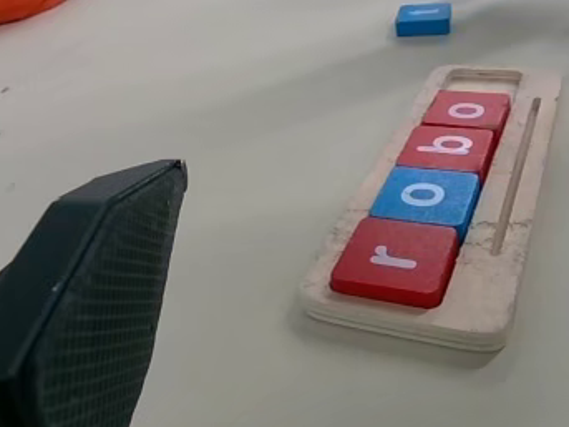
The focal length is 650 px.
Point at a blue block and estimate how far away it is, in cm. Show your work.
Pixel: (417, 193)
Opposite edges: (385, 184), (473, 209)
Apparent size = √((473 - 385)² + (209 - 184)²) = 91 px
Real size ≈ 3.0 cm
Depth = focal length · real size / apparent size = 650 · 3.0 / 91 = 21.4 cm
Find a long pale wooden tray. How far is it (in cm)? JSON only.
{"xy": [471, 321], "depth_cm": 16.1}
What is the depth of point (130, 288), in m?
0.078
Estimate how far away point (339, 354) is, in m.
0.164
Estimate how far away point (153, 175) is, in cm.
9.0
